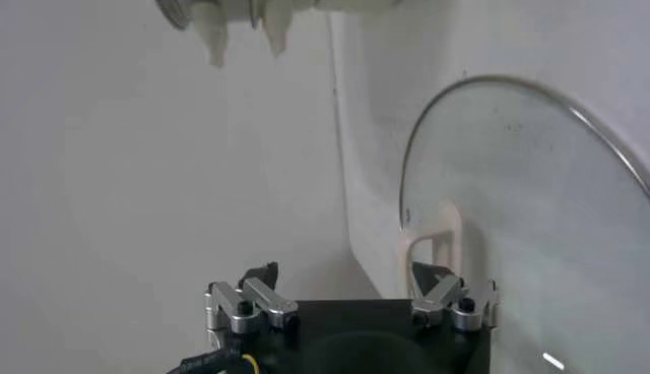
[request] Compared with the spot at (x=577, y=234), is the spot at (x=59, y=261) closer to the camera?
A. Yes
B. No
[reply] B
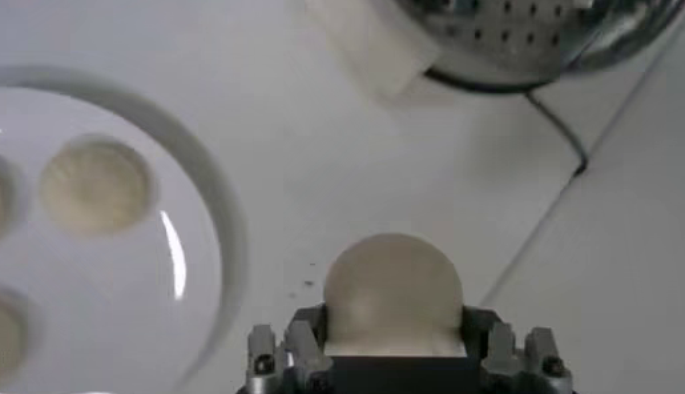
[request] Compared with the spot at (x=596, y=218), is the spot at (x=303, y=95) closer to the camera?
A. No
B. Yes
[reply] B
